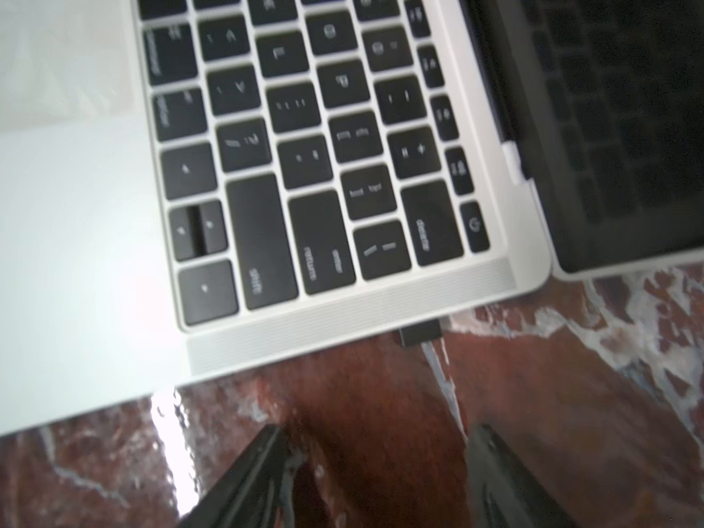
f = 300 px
Seen from the wrist camera, the laptop near <245, 183> sits off the gripper axis vertically, at 66 millimetres up.
The along-axis distance from the fingertips to the laptop near <245, 183> works out to 38 millimetres.
The laptop near <245, 183> is positioned to the gripper's left.
